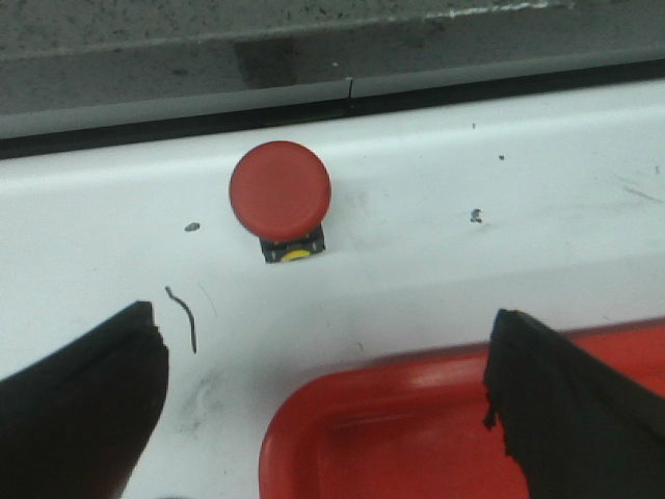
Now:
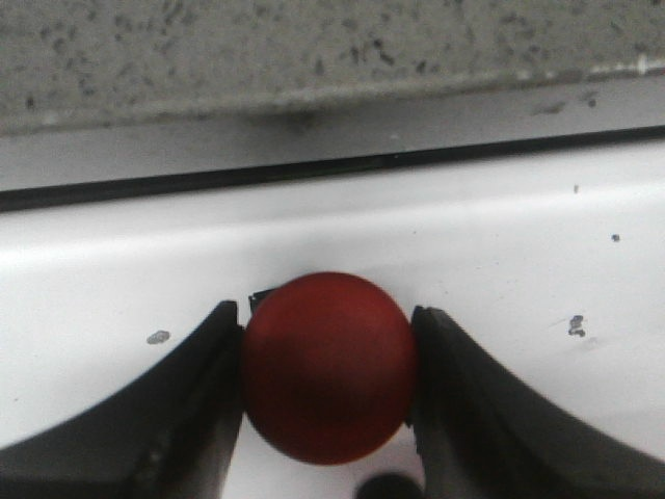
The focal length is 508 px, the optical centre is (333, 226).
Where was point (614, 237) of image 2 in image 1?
[500, 157]
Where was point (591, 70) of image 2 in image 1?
[426, 16]
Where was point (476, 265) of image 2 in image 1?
[407, 177]
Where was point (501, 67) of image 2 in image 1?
[381, 14]
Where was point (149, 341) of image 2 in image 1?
[185, 229]
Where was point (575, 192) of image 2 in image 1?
[473, 128]
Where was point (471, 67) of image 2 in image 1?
[365, 15]
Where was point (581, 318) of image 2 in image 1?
[479, 211]
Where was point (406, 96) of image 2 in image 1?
[333, 30]
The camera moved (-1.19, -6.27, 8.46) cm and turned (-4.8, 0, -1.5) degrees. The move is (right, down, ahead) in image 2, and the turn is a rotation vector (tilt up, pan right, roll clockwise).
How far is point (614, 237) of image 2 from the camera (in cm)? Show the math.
Same point in image 1: (500, 157)
Lens distortion: small
Without the rotation = (500, 157) rotated by (4.8, 0, 1.5) degrees = (505, 118)
Parallax in y = 118 - 237 = -119 px
Pixels from centre = 118 - 226 = -108 px
Depth = (focal length · move down - pixels from centre · move ahead) / parallax = (508 · (-6.27) - (-108) · 8.46) / (-119) = (-3185.16 - (-913.68)) / (-119) = -2271.48 / (-119) = 19.1 cm
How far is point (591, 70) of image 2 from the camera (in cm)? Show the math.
Same point in image 1: (426, 16)
Lens distortion: small
Without the rotation = (426, 16) rotated by (4.8, 0, 1.5) degrees = (436, -33)
Parallax in x = 436 - 591 = -155 px
Pixels from centre = 436 - 333 = 103 px
Depth = (focal length · move right - pixels from centre · move ahead) / parallax = (508 · (-1.19) - 103 · 8.46) / (-155) = (-604.52 - 871.38) / (-155) = -1475.9 / (-155) = 9.5 cm
